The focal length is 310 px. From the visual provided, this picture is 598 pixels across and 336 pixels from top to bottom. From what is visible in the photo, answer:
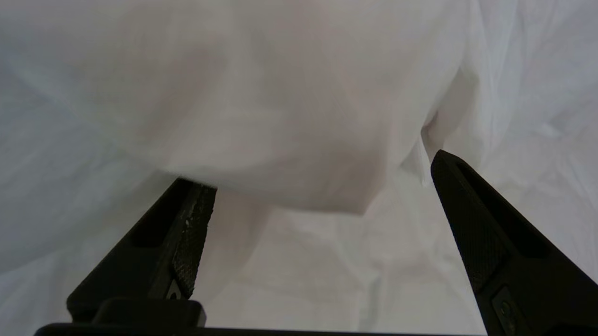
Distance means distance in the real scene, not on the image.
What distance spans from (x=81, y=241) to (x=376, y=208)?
0.713 ft

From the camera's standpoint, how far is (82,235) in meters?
0.14

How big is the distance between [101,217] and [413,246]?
249 mm

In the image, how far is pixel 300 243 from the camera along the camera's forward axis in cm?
23.7

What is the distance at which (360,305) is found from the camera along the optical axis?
24.7 centimetres

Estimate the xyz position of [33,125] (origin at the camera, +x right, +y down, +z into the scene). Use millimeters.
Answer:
(-119, -19, 136)

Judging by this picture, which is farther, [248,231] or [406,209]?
[406,209]

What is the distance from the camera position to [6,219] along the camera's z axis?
0.13 m

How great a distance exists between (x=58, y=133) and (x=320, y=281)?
0.629 ft

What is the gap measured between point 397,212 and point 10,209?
0.27m

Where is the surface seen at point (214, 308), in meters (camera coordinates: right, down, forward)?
(-0.054, 0.091, 0.196)

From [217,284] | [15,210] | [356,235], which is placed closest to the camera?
[15,210]

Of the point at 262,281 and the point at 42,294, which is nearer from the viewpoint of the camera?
the point at 42,294

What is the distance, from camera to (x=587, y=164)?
472 millimetres

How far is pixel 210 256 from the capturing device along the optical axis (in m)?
0.20

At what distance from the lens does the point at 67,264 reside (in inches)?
5.35

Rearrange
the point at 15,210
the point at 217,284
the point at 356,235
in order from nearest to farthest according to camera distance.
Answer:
the point at 15,210 → the point at 217,284 → the point at 356,235

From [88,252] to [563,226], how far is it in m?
0.52

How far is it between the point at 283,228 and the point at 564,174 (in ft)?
1.47

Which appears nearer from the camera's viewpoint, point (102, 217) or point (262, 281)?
point (102, 217)

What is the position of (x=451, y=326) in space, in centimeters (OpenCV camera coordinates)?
(14.0, 14.5, 27.5)

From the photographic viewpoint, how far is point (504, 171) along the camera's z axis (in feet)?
1.24

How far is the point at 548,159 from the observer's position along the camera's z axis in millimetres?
430
